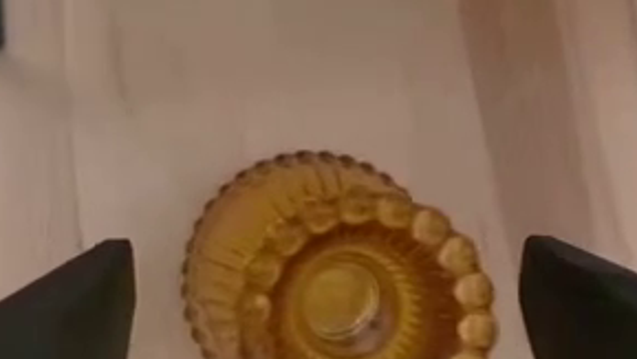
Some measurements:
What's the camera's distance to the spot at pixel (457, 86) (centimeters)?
The spot at pixel (457, 86) sits about 20.4 centimeters away.
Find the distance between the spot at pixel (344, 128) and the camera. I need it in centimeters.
Approximately 20.0 centimeters.
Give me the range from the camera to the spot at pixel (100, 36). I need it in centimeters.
Depth: 19.5 centimeters.
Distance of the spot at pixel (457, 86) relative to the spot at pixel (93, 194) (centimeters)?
Looks like 10.5 centimeters.
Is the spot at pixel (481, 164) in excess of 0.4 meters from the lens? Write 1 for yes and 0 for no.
0
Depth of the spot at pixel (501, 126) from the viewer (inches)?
The spot at pixel (501, 126) sits about 8.0 inches away.
